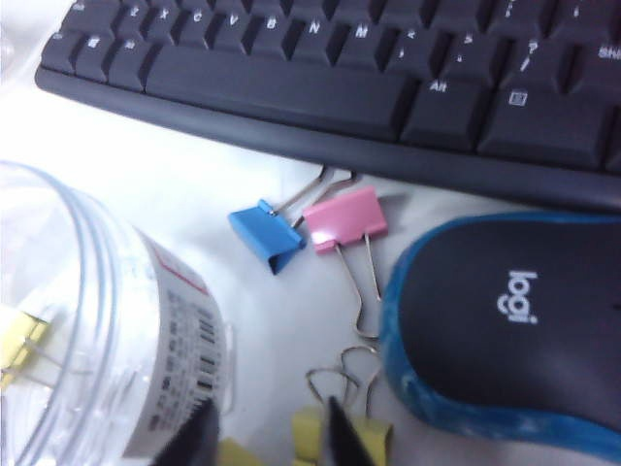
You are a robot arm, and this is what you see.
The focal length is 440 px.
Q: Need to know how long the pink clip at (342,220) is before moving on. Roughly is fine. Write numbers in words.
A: Twenty-five millimetres.
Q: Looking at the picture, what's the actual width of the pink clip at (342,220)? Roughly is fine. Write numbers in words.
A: Sixteen millimetres.
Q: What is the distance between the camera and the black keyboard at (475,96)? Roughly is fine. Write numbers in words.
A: One hundred thirty-six millimetres.
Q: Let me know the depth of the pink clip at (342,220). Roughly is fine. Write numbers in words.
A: One hundred forty-eight millimetres.
